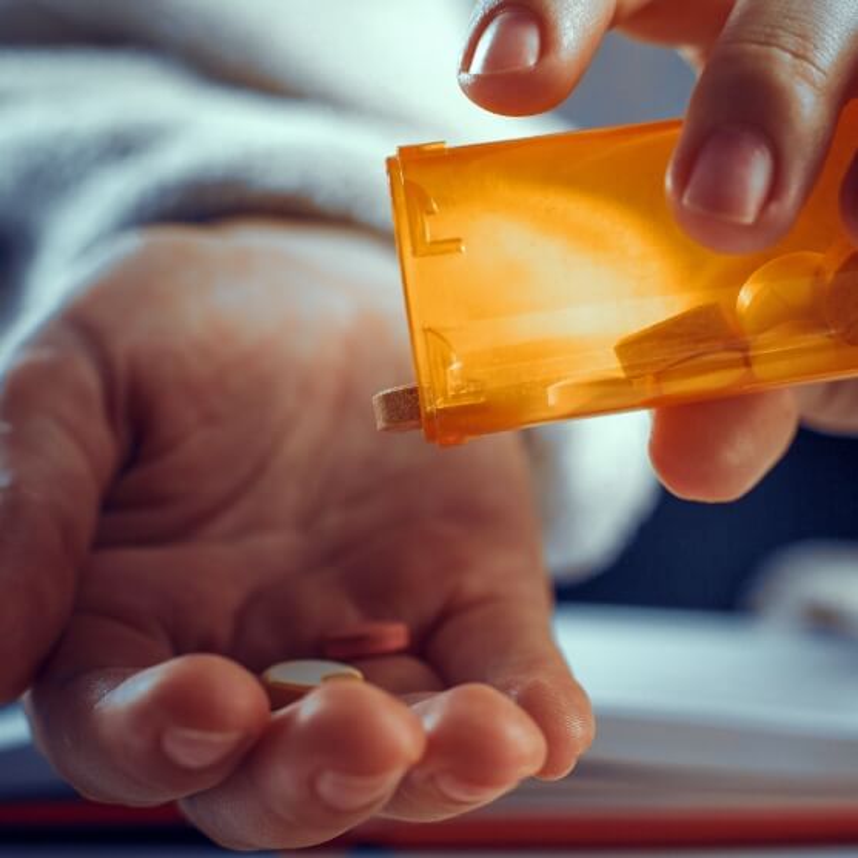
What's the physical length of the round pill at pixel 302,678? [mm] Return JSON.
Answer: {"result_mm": 11}
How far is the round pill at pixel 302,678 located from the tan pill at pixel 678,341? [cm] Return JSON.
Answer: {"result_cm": 6.2}
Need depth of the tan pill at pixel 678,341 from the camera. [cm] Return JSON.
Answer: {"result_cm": 20.4}
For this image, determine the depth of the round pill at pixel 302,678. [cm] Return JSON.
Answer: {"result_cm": 20.6}
